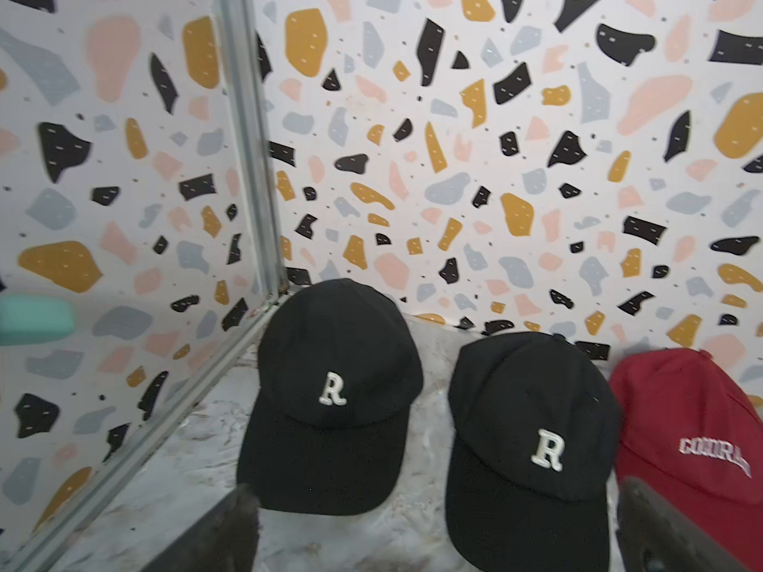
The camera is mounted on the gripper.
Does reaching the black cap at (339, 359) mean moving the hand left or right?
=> Left
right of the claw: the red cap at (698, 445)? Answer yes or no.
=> Yes
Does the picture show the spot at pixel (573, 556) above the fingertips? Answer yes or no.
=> No
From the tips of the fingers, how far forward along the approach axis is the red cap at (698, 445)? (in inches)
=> Around 8 in
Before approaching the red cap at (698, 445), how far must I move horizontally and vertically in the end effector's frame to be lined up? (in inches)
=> 11 in right, then 8 in down
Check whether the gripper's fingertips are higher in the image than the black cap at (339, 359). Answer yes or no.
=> No
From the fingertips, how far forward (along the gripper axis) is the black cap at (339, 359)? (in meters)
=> Around 0.24 m
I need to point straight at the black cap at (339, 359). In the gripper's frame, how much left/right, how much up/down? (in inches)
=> 4 in left, then 5 in down
